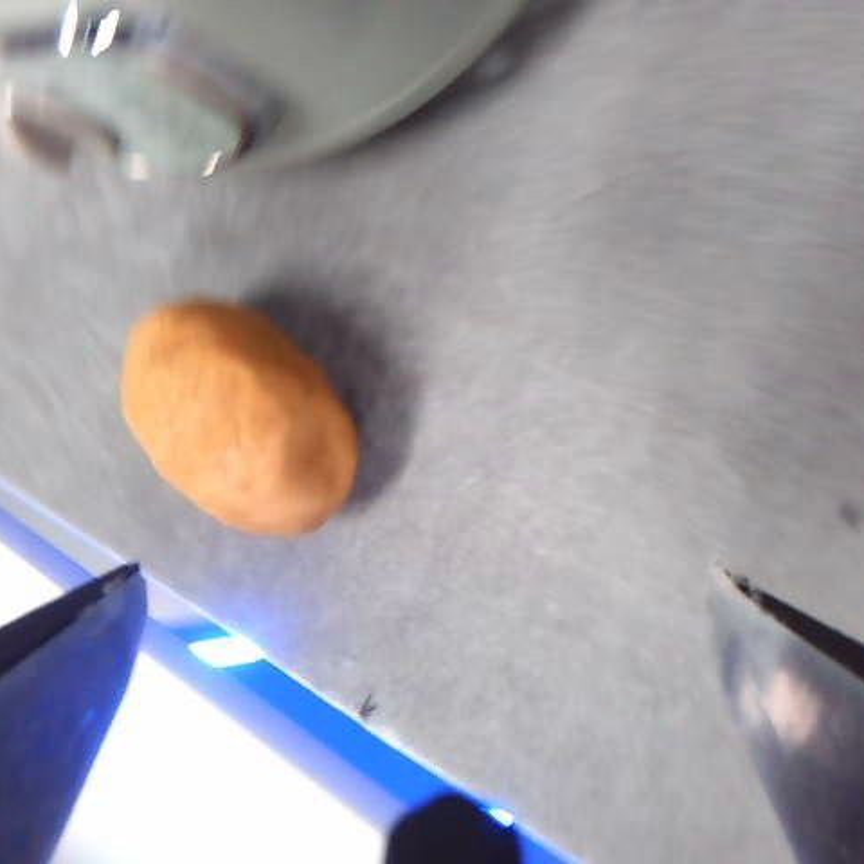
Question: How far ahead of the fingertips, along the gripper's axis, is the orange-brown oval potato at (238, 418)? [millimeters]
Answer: 116 millimeters

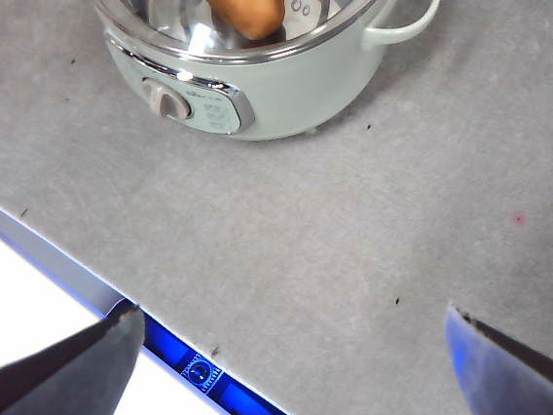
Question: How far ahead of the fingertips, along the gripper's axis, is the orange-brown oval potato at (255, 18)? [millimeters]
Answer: 268 millimeters

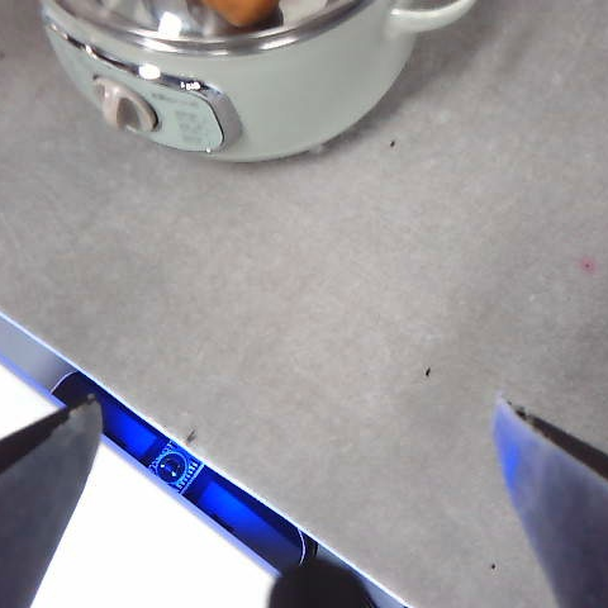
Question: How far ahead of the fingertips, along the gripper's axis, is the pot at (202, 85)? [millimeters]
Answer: 209 millimeters

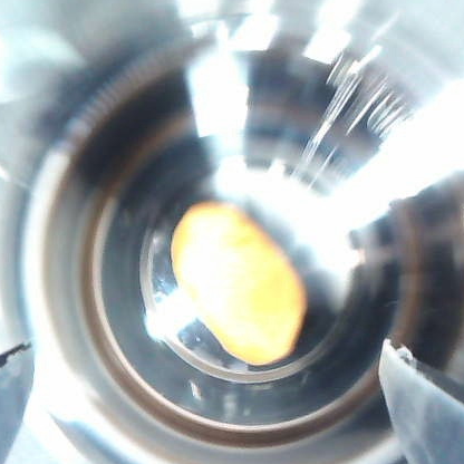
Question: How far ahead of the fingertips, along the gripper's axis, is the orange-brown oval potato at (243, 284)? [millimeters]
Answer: 131 millimeters

